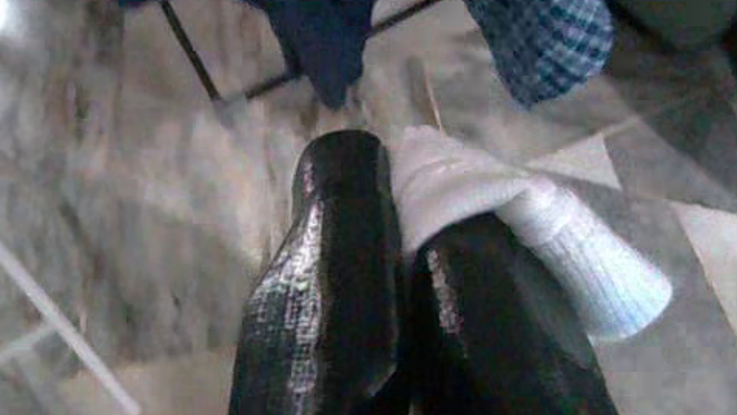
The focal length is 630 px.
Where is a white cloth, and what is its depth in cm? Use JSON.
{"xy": [528, 226], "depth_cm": 6.7}
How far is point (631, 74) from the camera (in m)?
0.952
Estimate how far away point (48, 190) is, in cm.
99.0
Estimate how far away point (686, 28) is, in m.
0.872
